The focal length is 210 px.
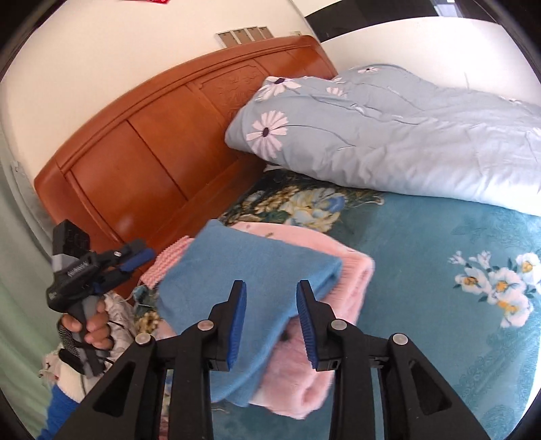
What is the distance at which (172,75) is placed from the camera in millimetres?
559

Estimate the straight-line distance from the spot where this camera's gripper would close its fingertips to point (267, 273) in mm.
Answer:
59

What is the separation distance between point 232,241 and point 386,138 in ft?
1.614

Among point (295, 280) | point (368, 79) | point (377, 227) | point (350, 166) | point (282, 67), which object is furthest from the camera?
point (282, 67)

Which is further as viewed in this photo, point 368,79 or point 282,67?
point 282,67

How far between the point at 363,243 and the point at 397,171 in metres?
0.185

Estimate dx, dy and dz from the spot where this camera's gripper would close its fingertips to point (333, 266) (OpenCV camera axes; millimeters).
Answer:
(51, -9, 33)

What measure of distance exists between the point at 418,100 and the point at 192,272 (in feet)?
3.401

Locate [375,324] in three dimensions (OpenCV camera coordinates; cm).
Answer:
(15.1, 13.1, 24.9)

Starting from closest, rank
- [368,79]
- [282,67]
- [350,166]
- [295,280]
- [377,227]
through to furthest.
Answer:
[295,280]
[377,227]
[350,166]
[368,79]
[282,67]

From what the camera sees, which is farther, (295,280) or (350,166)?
(350,166)

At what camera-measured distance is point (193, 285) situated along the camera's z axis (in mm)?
236

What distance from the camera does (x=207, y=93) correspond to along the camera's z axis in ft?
2.101

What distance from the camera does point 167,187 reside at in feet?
2.043

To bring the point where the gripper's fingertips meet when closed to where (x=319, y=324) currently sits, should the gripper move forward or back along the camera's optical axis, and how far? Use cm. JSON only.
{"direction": "back", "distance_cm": 4.5}

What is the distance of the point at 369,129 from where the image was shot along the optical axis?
1.668ft

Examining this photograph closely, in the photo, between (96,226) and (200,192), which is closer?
(96,226)

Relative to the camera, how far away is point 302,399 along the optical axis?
0.382 ft

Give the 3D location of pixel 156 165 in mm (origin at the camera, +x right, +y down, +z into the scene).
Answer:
(-371, -220, 582)

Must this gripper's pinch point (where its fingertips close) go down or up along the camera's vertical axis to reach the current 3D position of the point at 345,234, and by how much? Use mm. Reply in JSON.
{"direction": "up", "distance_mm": 34}

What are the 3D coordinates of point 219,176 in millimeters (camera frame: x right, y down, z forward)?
(-186, -208, 731)

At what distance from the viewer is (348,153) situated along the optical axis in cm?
47.5

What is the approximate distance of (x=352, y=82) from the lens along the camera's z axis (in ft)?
2.177

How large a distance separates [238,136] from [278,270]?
21.81 inches

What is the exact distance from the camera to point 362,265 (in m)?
0.168

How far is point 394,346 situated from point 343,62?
5.974ft

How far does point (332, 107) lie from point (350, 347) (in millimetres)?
679
